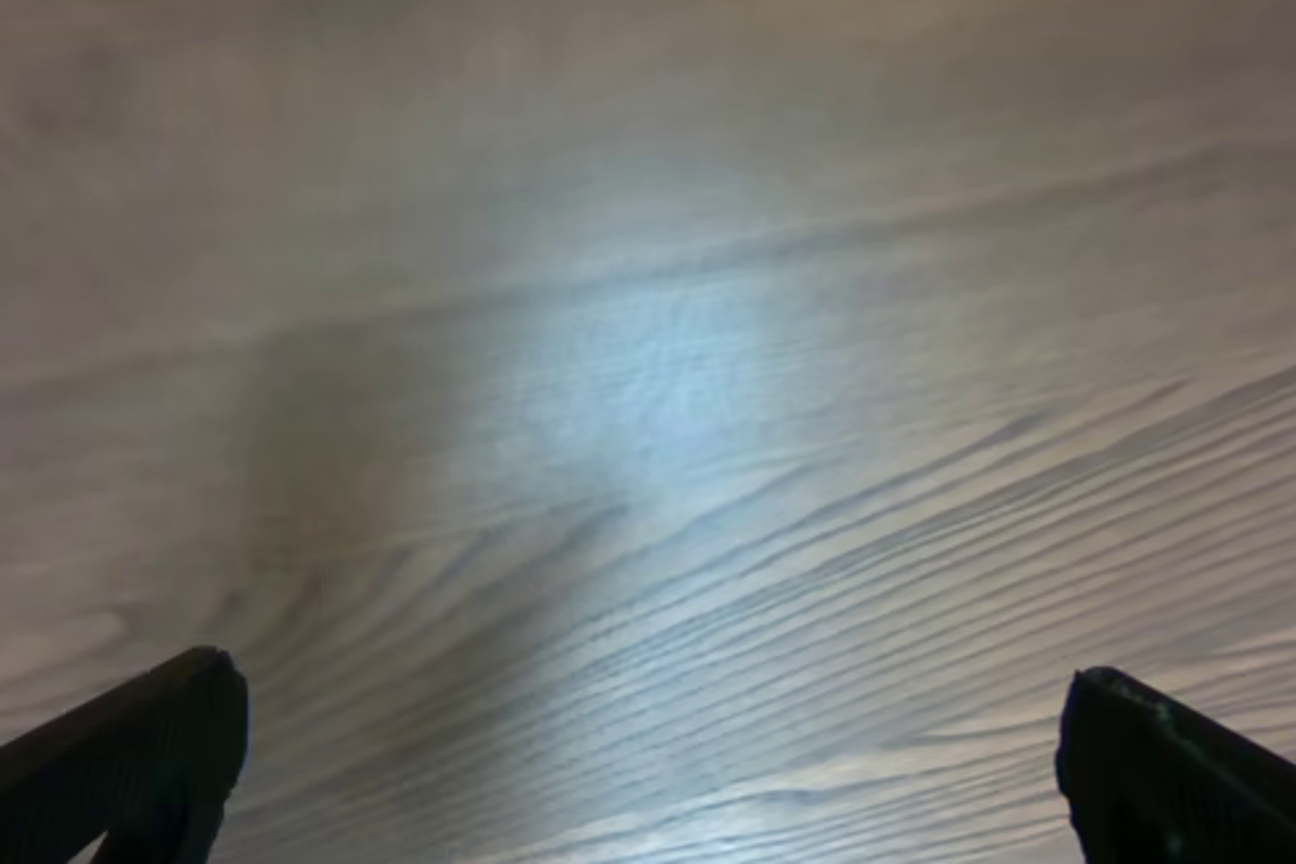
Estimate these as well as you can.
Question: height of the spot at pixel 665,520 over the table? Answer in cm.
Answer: It's 0.0 centimeters up.

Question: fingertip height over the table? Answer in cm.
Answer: I'd estimate 24.2 centimeters.

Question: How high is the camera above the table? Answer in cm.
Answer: The camera is at 33.8 centimeters.

